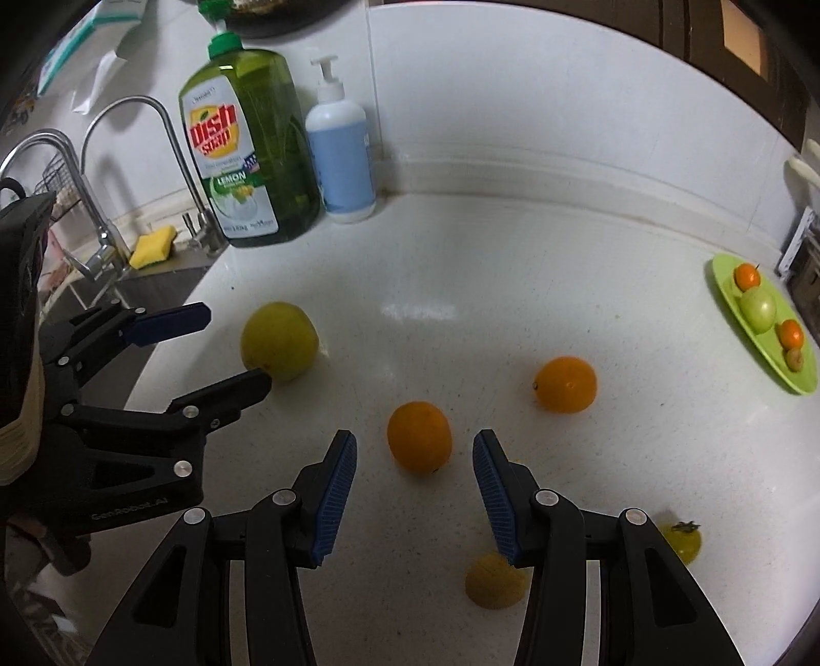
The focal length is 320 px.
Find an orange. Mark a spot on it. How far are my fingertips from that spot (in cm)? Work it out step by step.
Where the fingertips would meet: at (417, 439), depth ≈ 12.9 cm
Orange: at (419, 438), depth ≈ 14.2 cm
Forward = object depth - fingertip depth = 14.2 - 12.9 = 1.3 cm
Right of the fingertips ≈ 0.1 cm
Down from the fingertips ≈ 0.3 cm
Total distance = sqrt(forward^2 + right^2 + down^2) = sqrt(1.3^2 + 0.1^2 + 0.3^2) = 1.3 cm
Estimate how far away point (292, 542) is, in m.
0.063
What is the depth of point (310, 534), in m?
0.067
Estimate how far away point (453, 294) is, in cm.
23.8
